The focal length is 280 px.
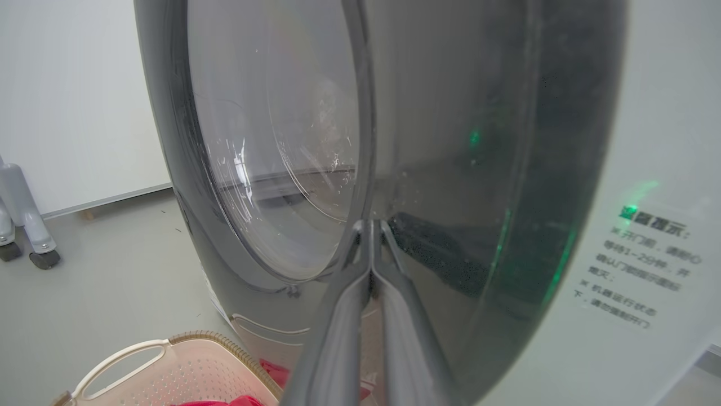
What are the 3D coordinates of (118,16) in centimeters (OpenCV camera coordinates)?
(-68.7, -59.8, 74.6)

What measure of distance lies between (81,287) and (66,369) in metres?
0.281

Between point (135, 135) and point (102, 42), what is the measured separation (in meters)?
0.263

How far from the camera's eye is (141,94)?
83.6cm

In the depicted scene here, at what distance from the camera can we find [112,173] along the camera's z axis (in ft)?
2.721

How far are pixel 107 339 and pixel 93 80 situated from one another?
2.309 ft

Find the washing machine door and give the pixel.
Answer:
(450, 170)

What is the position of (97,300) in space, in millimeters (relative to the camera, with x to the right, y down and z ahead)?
(-636, 185, 651)

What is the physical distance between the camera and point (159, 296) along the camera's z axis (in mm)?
682

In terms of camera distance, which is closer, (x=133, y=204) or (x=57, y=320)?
(x=57, y=320)

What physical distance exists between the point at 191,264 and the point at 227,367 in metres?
0.546

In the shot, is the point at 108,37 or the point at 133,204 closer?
the point at 108,37

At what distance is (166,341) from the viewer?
1.259 ft

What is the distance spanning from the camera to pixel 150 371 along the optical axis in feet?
1.225

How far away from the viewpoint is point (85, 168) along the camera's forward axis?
776 millimetres

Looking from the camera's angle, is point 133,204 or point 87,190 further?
point 133,204

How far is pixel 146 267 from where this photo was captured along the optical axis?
0.790 metres

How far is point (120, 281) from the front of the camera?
721 mm
